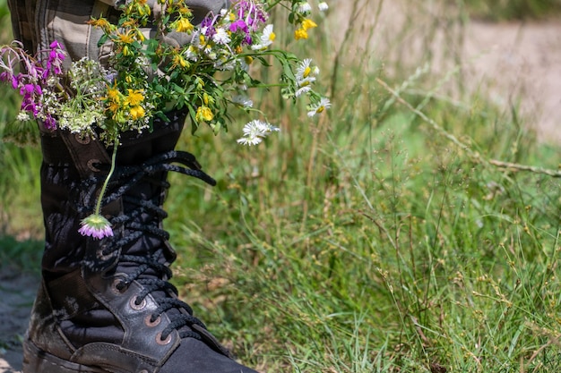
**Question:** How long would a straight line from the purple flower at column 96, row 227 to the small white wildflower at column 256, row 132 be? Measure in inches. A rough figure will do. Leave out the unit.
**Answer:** 6

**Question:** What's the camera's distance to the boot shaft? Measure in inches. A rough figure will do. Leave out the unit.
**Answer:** 41

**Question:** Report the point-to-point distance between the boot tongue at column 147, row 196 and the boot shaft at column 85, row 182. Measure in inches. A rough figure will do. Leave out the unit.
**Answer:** 3

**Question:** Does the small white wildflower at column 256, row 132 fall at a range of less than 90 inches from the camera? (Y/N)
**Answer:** Y

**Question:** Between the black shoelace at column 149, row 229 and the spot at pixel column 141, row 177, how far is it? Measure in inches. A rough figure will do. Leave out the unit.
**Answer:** 2

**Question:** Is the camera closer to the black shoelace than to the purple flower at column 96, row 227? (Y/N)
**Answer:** N

